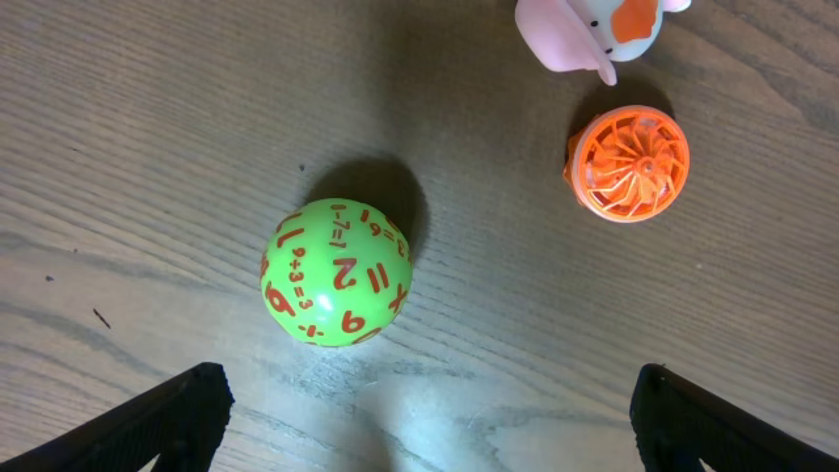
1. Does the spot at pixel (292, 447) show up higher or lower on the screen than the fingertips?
Lower
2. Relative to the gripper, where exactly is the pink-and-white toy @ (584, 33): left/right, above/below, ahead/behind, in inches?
Right by 2.4 inches, up by 2.8 inches, forward by 4.2 inches
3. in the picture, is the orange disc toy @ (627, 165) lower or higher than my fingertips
Higher
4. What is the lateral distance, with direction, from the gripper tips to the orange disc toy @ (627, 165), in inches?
Right by 3.6 inches
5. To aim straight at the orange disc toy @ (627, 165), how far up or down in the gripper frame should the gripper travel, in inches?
Up by 0.7 inches
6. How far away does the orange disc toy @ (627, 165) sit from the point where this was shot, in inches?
Approximately 7.3 inches
